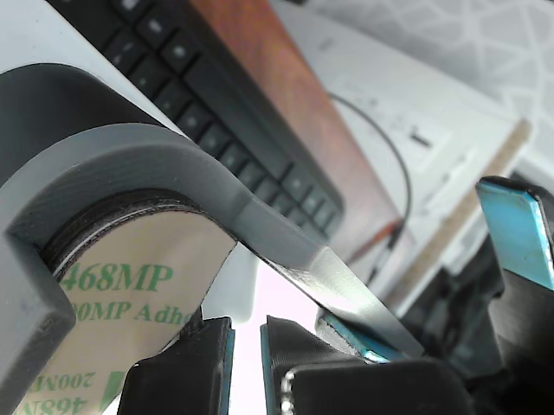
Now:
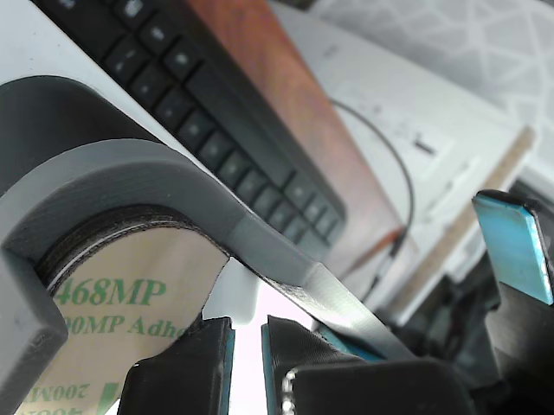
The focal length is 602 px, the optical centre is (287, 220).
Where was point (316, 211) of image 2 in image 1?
[314, 203]
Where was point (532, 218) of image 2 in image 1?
[537, 203]
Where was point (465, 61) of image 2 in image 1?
[461, 54]
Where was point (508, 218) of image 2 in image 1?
[512, 204]
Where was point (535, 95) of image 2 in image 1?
[531, 88]
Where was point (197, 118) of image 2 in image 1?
[195, 110]
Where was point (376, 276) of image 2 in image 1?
[375, 268]
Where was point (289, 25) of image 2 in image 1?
[285, 19]
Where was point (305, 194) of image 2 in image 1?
[302, 187]
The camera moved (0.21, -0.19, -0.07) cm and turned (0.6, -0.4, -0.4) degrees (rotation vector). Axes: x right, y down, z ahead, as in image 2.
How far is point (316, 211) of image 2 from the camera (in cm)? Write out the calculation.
In image 1: (314, 203)
Lens distortion: small
With the camera's turn undone = (314, 203) rotated by (-0.6, 0.4, 0.4) degrees = (318, 210)
Shift in x = 318 - 316 = 2 px, too small to triangulate
Depth ~ 72.1 cm
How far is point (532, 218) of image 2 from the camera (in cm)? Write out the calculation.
In image 1: (537, 203)
Lens distortion: too large to triangulate
Depth ~ 14.1 cm
